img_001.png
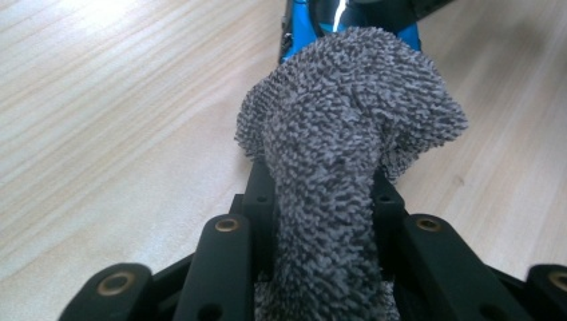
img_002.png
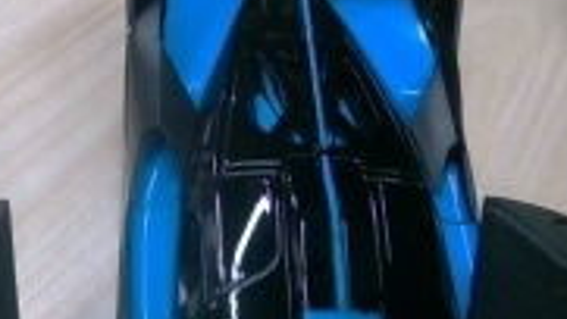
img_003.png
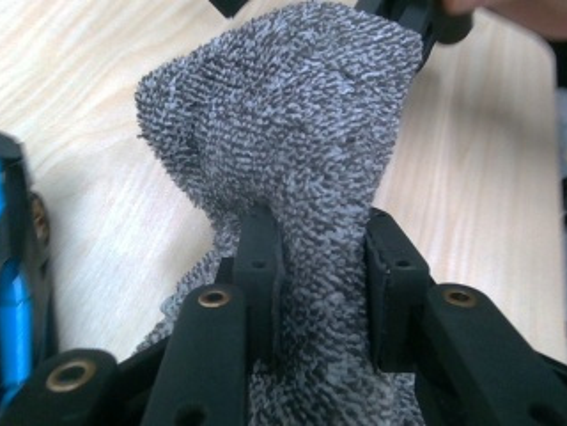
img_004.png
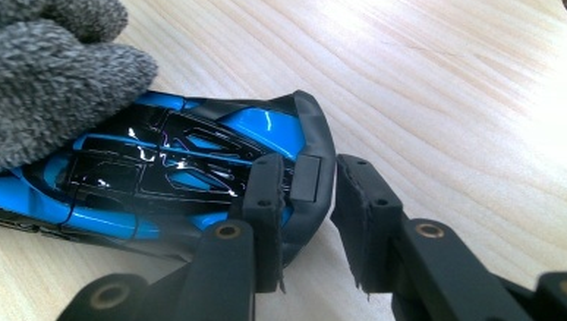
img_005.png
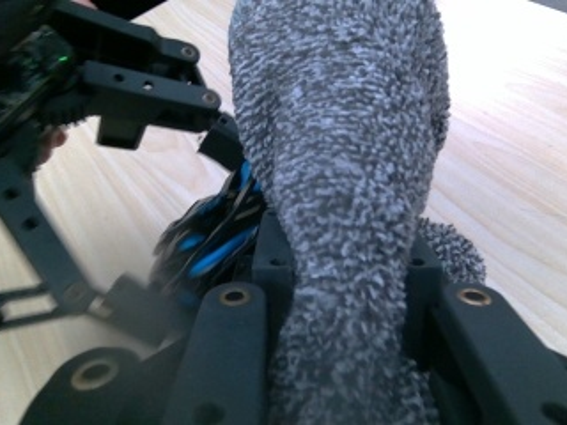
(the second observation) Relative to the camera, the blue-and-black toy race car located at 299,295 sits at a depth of 11 centimeters.
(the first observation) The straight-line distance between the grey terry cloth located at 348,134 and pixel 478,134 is 12 centimeters.
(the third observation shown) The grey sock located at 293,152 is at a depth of 8 centimeters.
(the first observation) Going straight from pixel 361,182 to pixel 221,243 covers 4 centimeters.
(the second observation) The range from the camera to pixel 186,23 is 13 centimeters.
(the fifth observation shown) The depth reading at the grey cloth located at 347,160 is 7 centimeters.
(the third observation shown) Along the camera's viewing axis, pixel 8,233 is 12 centimeters out.
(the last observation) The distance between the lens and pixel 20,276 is 30 centimeters.
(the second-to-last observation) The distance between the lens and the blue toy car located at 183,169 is 10 centimeters.
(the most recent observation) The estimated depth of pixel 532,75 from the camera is 30 centimeters.
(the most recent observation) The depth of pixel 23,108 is 12 centimeters.
